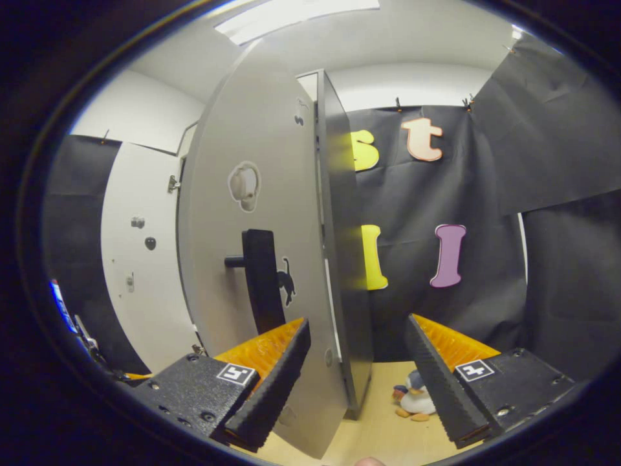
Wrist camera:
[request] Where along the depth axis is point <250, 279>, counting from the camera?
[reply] Looks like 14.3 cm.
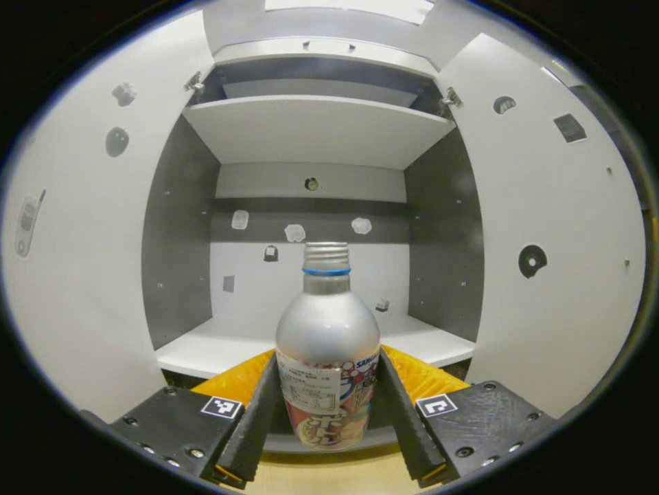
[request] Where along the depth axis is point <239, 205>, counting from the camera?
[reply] Looks like 48.3 cm.
